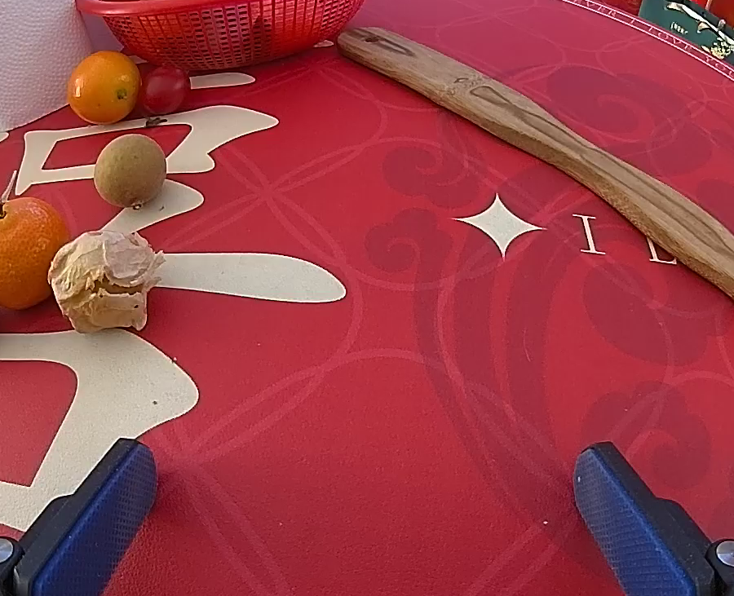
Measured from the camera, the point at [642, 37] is 27.5 cm away.
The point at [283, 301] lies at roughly 14.0 cm from the camera.
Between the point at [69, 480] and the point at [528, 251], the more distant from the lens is the point at [528, 251].
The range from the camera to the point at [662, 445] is 11.3 cm.
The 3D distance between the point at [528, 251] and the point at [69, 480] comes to 14.8 cm.
